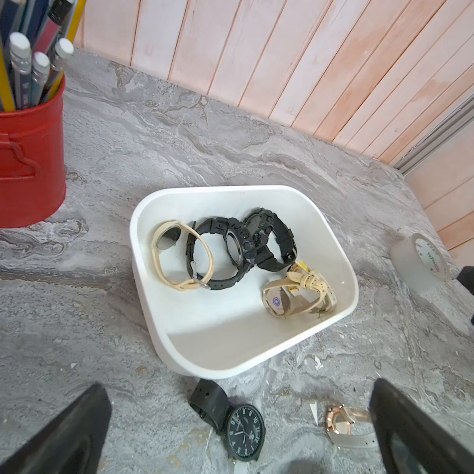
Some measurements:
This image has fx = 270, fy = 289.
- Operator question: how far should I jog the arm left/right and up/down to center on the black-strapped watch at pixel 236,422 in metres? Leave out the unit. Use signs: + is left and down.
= (+0.002, +0.147)
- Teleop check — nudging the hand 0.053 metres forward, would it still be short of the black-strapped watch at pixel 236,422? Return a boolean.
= true
